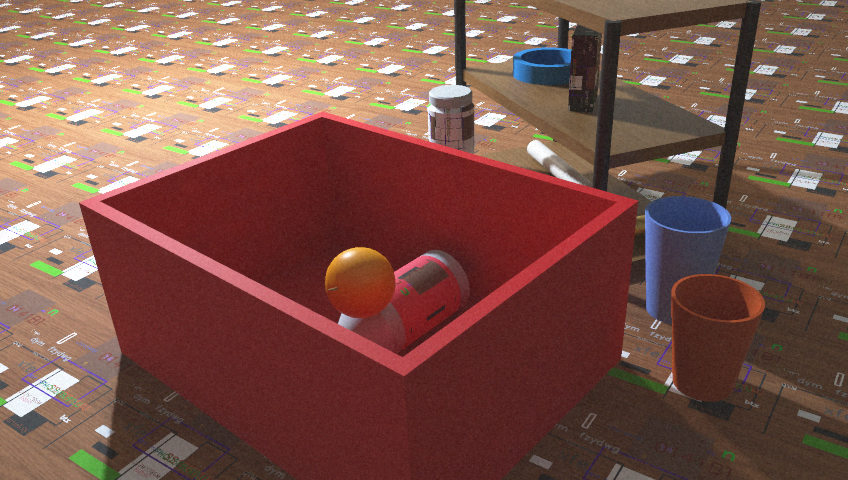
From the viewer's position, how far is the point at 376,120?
1352 millimetres

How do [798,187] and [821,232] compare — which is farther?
[798,187]

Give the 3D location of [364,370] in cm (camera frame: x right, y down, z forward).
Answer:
(-3.8, 8.3, 48.6)

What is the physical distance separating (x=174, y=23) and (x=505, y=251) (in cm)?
165.1

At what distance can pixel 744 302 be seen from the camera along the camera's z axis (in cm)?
67.5

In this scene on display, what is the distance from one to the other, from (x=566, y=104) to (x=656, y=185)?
0.752 ft

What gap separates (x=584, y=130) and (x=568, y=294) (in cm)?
30.6

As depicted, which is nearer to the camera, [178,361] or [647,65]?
[178,361]

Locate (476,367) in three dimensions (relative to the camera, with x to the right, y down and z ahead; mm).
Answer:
(36, 88, 524)

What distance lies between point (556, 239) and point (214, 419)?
0.35 metres

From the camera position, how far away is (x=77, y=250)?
0.97m

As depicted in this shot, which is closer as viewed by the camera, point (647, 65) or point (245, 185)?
point (245, 185)

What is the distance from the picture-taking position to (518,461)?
0.62 meters

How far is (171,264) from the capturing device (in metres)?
0.61

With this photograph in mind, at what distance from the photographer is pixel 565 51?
3.454ft

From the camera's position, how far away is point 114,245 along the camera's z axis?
678mm

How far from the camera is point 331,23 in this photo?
79.71 inches
